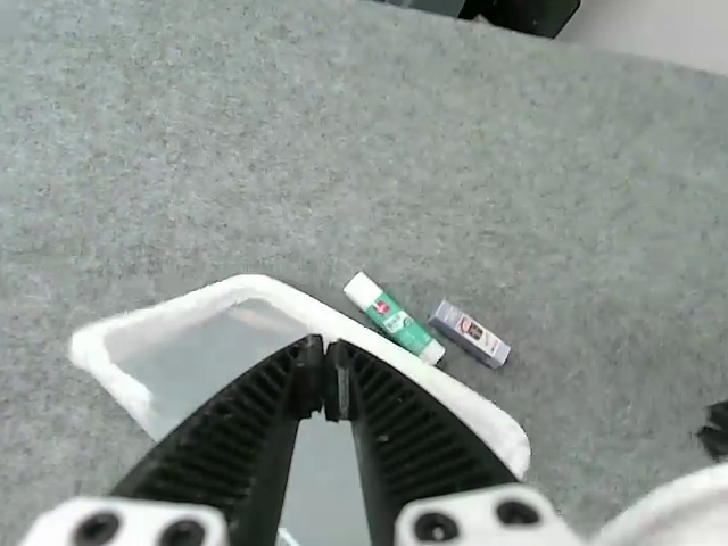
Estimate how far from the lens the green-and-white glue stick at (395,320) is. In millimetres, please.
Its depth is about 351 millimetres.
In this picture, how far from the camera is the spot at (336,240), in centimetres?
38.1 centimetres, roughly.
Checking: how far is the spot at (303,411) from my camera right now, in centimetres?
11.9 centimetres or so.
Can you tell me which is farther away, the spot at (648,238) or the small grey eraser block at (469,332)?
My answer is the spot at (648,238).
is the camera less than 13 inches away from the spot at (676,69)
No
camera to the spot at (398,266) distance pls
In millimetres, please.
Somewhere near 385 millimetres.
